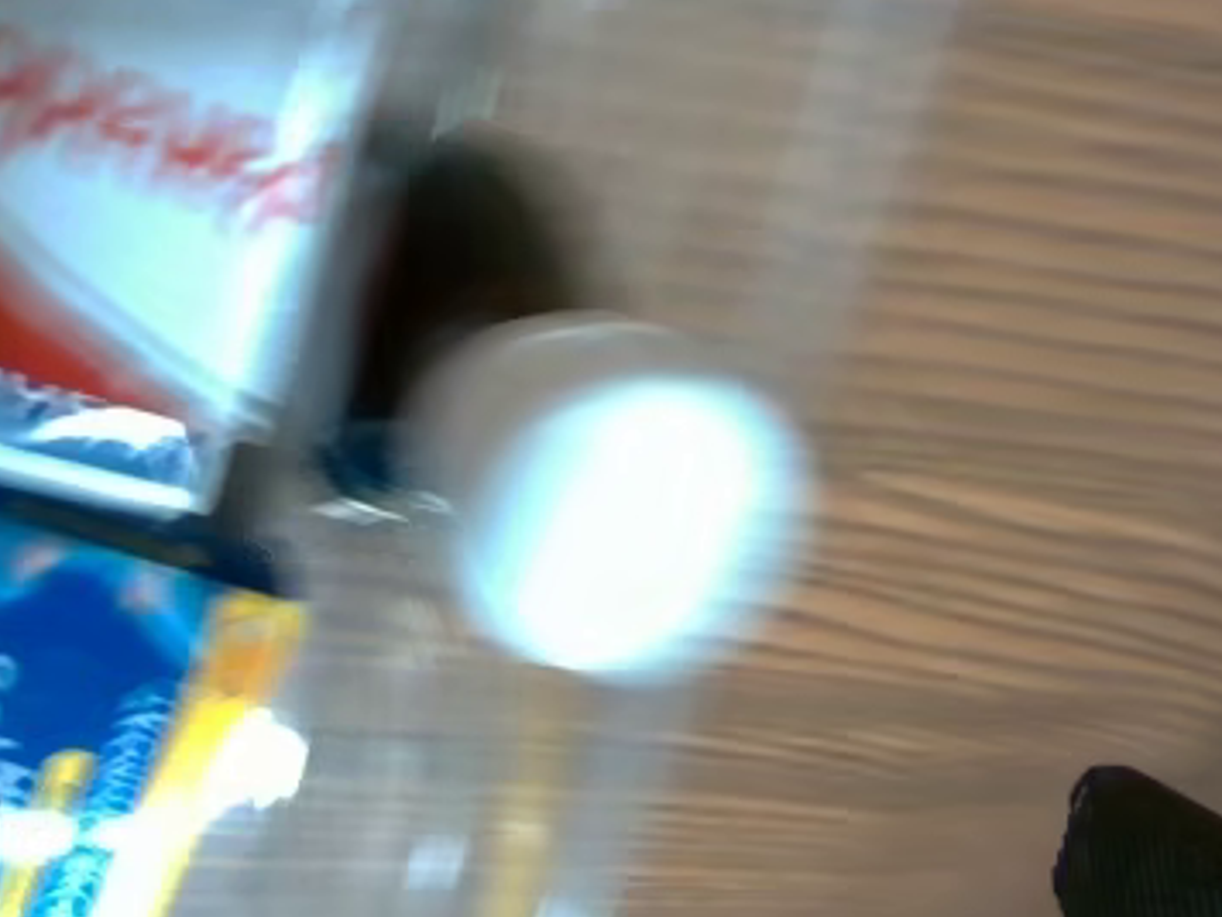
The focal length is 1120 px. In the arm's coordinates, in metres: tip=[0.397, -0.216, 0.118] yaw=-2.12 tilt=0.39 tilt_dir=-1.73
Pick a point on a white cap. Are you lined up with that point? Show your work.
White cap: at (612, 461)
Spot straight below the gripper: (282, 397)
Offset right in the picture ≈ 0.012 m
Offset up in the picture ≈ 0.026 m (measured in the arm's xy plane; from this camera angle, the point appears below the landing spot)
Picture right, in the arm's axes = (cos(yaw), sin(yaw)) = (cos(-2.12), sin(-2.12)) = (-0.522, -0.853)
Picture up, in the arm's axes = (-sin(yaw), cos(yaw)) = (0.853, -0.522)
Move = offset right · picture right + offset up · picture up = 0.012 · (-0.522, -0.853) + 0.026 · (0.853, -0.522) = (0.016, -0.024) m
New position = tip + move = (0.397, -0.216) + (0.016, -0.024) = (0.413, -0.240) m
Length of the move = √(0.016² + (-0.024)²) = 0.029 m
Lined up (within 0.02 m)? 0.029 ≥ 0.02, so no
